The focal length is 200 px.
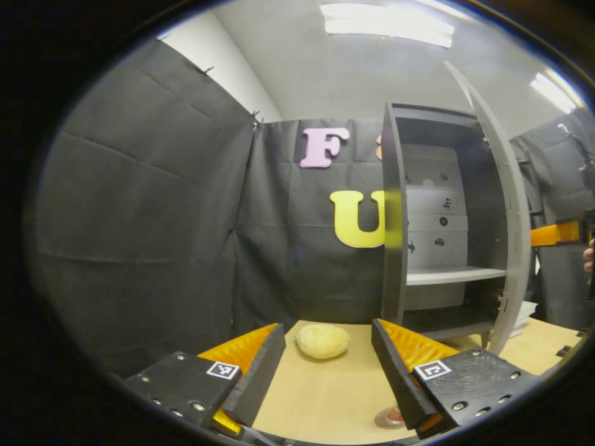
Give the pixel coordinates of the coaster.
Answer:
(383, 424)

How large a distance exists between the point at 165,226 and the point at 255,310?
2.286 ft

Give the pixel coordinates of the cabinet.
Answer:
(394,217)

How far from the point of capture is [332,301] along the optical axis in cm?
89.9

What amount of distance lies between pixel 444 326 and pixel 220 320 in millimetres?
974

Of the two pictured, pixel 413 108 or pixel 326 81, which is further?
pixel 326 81

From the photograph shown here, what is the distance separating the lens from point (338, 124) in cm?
117.3

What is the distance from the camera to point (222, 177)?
0.997 m

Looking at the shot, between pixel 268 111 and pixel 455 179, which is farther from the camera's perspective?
pixel 268 111

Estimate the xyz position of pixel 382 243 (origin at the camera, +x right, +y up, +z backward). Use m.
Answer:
(0.395, -0.112, -0.864)

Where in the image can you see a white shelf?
(453,274)

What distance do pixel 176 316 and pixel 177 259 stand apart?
272 mm

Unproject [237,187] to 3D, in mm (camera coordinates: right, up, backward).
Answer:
(-345, 227, -1076)

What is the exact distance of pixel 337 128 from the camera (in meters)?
1.151

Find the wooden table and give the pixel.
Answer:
[329, 396]

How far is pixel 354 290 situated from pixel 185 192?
36.92 inches

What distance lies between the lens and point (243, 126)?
3.801ft

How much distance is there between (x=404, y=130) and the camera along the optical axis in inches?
25.43

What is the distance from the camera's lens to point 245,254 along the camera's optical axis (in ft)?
3.376

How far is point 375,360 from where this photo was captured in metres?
0.482

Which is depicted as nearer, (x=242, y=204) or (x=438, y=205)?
(x=438, y=205)
